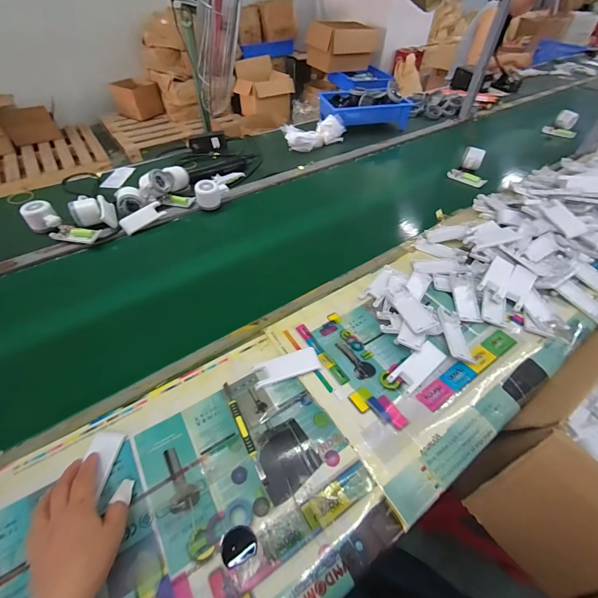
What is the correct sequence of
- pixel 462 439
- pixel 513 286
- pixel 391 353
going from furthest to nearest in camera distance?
pixel 513 286
pixel 391 353
pixel 462 439

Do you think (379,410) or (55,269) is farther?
(55,269)

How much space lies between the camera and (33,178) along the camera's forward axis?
2.14 metres

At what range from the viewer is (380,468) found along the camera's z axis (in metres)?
0.38

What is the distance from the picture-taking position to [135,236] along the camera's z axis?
710 millimetres

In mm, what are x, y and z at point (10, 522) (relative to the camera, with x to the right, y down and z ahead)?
(-327, 254, 341)

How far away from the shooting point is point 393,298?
533mm

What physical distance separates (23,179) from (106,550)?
9.067 ft

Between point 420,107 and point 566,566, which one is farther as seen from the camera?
point 420,107

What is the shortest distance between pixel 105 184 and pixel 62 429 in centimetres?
71.0

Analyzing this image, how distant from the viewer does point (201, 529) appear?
1.103 feet

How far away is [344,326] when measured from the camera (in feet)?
1.73

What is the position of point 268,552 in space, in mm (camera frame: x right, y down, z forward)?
(-32, 273, 323)

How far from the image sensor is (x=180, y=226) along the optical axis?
743mm

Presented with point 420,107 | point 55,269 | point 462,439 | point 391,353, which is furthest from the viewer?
point 420,107

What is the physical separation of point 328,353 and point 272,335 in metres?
0.10

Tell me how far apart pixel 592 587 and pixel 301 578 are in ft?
1.08

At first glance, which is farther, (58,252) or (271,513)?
(58,252)

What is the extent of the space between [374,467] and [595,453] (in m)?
0.28

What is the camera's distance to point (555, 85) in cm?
156.6

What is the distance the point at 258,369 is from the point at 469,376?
0.32m

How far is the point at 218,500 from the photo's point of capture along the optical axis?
1.158ft

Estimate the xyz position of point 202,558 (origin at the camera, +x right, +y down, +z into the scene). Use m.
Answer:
(-0.103, 0.276, 0.321)
